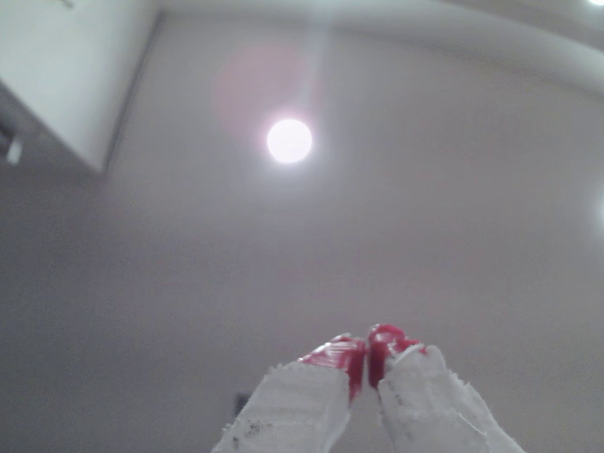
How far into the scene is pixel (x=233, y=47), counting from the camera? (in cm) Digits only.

116.6

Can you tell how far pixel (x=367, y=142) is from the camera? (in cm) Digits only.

111.3

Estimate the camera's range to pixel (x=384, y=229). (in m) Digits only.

1.067

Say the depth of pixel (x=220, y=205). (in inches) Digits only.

42.3

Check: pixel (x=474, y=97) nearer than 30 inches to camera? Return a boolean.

false

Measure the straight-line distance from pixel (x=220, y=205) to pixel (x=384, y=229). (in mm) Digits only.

344

